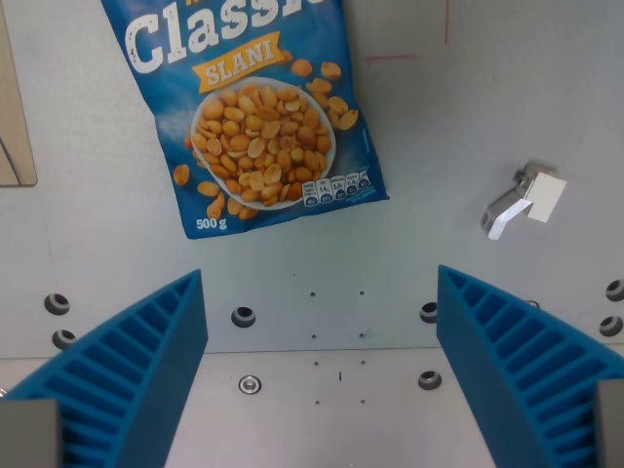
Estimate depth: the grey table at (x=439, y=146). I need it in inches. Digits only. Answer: 15.2
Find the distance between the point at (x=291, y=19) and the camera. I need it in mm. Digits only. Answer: 319
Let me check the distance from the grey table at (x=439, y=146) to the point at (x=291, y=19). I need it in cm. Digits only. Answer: 12.9
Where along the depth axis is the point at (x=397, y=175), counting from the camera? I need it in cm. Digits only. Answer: 39.3
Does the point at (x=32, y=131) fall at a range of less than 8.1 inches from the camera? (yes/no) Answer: No
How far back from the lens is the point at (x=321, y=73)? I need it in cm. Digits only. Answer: 33.1
